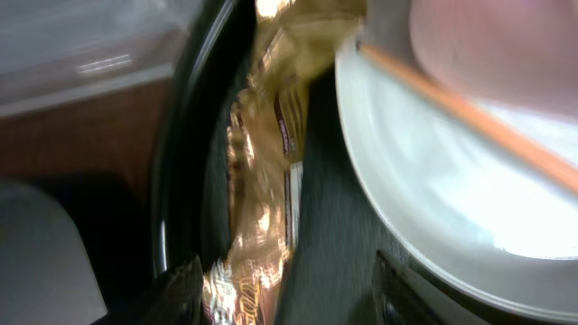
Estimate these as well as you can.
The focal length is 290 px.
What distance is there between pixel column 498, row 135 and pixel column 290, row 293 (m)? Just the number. 0.112
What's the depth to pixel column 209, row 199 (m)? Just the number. 0.133
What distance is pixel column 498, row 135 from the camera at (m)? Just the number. 0.112
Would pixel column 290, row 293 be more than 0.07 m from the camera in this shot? Yep.
